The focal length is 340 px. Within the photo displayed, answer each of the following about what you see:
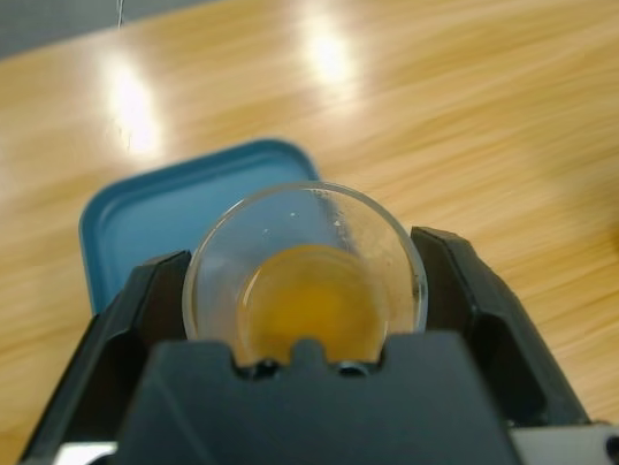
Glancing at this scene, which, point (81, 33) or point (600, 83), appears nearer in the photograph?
point (600, 83)

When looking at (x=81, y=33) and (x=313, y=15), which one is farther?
(x=81, y=33)

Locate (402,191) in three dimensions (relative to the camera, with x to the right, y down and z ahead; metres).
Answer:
(0.068, -0.030, 0.259)

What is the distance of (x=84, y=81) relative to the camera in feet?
0.982

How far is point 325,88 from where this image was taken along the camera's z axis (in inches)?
11.71

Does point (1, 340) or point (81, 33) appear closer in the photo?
point (1, 340)

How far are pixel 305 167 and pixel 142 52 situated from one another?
0.616 feet

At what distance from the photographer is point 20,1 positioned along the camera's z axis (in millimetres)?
1498

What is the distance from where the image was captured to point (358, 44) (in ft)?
1.042

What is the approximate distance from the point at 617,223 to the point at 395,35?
232mm

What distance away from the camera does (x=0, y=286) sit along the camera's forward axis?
0.741 ft

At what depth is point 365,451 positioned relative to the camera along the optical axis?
0.040 meters

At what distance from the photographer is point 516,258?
239mm

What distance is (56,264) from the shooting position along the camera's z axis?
233 mm

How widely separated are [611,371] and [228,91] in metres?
0.338

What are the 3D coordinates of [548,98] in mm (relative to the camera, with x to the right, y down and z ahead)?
(194, -108, 295)

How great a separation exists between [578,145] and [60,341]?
401mm

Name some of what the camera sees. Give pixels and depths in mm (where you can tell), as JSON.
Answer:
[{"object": "clear glass tumbler", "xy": [304, 273]}, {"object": "tray", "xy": [146, 218], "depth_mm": 247}, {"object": "coffee", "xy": [313, 307]}]
